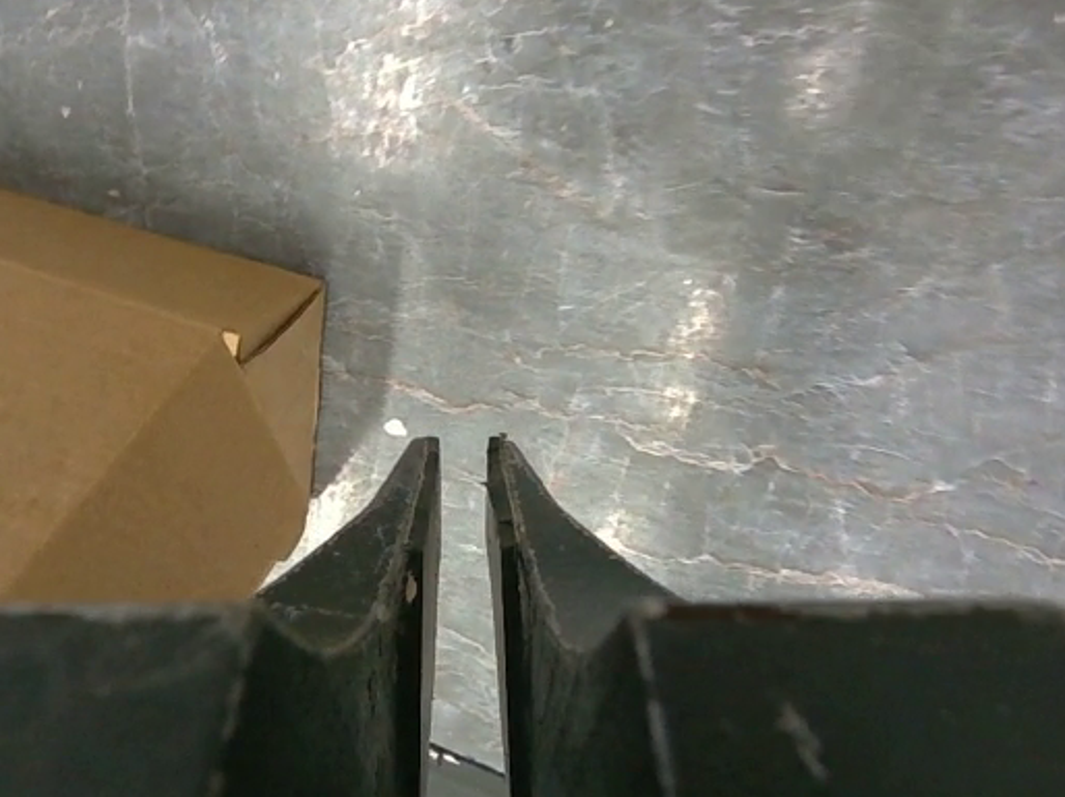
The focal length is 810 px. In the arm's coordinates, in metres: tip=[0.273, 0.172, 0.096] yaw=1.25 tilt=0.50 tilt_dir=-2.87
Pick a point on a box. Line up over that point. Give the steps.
Box: pixel (65, 398)
Going straight down, the gripper lands at: (551, 291)
Gap right in the picture: about -0.088 m
Gap up in the picture: about -0.001 m
Picture right, in the arm's axes = (cos(yaw), sin(yaw)) = (cos(1.25), sin(1.25)) = (0.315, 0.949)
Picture up, in the arm's axes = (-sin(yaw), cos(yaw)) = (-0.949, 0.315)
Move = gap right * picture right + gap up * picture up = -0.088 * (0.315, 0.949) + (-0.001) * (-0.949, 0.315) = (-0.027, -0.084) m
New position = tip + move = (0.273, 0.172) + (-0.027, -0.084) = (0.246, 0.088) m
Distance to move = sqrt((-0.027)^2 + (-0.084)^2) = 0.088 m
Lined up before moving (within 0.02 m)? 0.088 >= 0.02, so no
